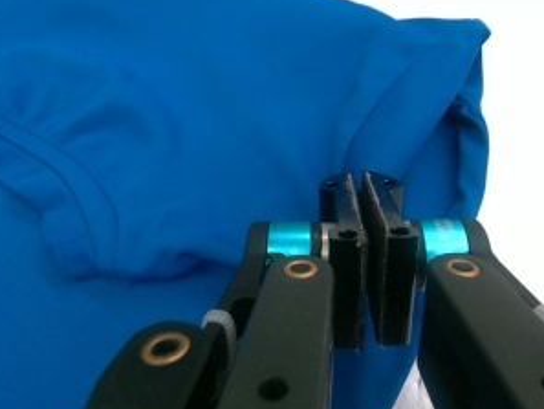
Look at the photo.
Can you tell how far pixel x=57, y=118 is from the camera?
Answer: Somewhere near 16.6 cm.
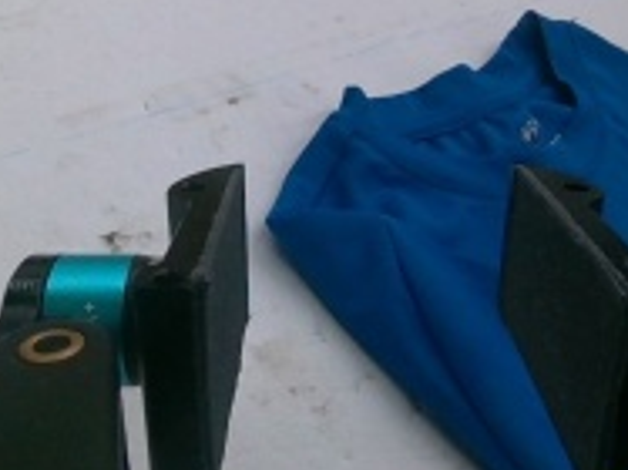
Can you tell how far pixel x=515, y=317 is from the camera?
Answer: Somewhere near 11.4 cm.
